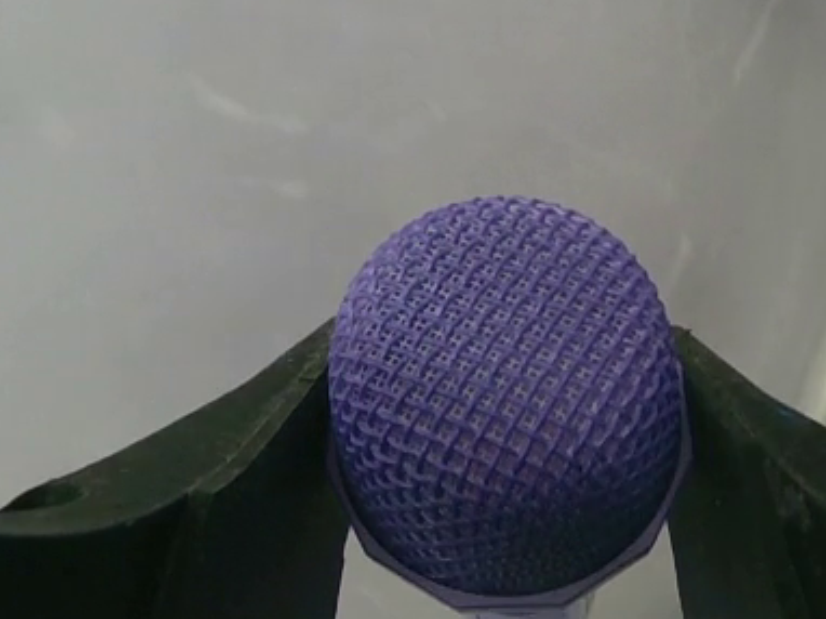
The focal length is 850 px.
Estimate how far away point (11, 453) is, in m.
0.214
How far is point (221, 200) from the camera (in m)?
0.229
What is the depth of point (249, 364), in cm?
25.4
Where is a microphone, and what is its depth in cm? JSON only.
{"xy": [509, 457], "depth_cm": 10.1}
